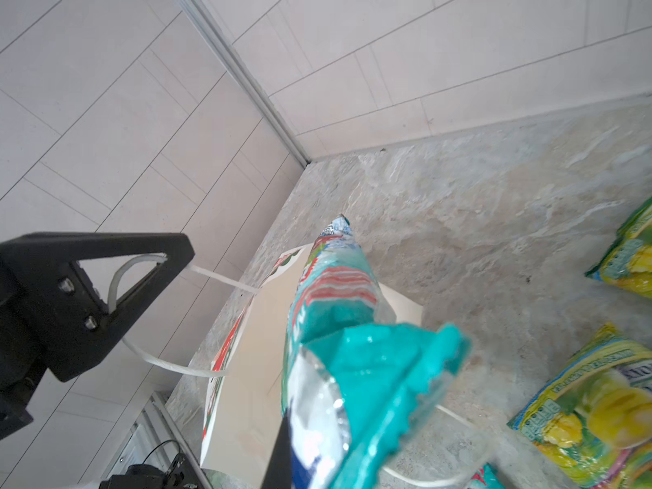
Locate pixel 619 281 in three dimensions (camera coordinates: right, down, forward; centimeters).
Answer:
(28.6, 3.4, 27.8)

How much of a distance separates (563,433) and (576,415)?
0.02 metres

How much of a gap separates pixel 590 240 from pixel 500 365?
0.17m

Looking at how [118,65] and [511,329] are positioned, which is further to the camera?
[118,65]

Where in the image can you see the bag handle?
(220, 277)

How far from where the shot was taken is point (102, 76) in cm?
54.9

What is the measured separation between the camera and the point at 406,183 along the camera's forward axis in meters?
0.56

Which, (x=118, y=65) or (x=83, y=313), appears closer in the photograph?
(x=83, y=313)

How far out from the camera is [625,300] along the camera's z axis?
28.6 centimetres

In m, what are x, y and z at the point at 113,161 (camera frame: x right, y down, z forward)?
(-0.444, -0.161, 0.567)

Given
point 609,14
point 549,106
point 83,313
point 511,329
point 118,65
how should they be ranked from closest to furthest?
point 83,313 < point 511,329 < point 609,14 < point 549,106 < point 118,65

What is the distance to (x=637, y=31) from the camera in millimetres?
382

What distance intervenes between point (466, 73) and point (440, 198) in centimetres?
20.6

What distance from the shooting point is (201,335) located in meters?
0.70

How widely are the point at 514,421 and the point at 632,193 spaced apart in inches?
11.32

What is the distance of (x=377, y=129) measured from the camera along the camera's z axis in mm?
684

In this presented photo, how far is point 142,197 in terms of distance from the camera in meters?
0.60

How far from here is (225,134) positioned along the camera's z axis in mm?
725
